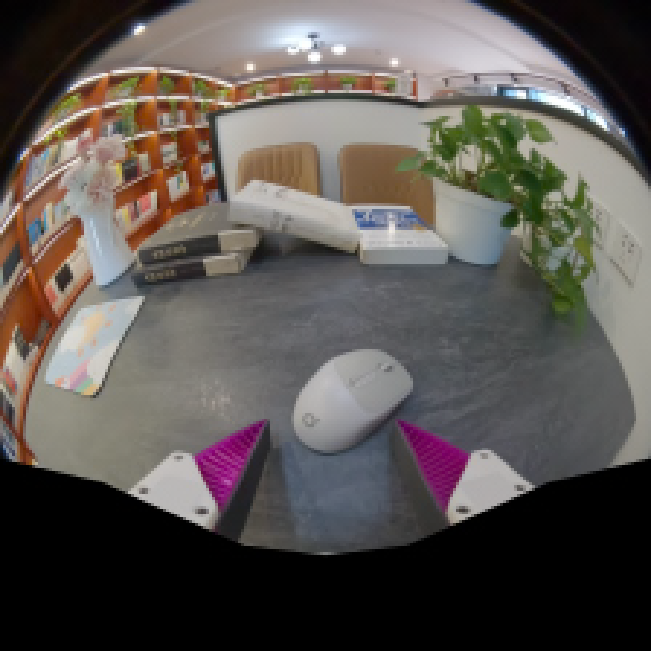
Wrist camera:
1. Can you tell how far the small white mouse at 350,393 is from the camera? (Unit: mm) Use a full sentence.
Measured from the camera, the small white mouse at 350,393 is 180mm away.
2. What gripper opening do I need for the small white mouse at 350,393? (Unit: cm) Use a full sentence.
Width-wise, the small white mouse at 350,393 comes in at 6.1cm.
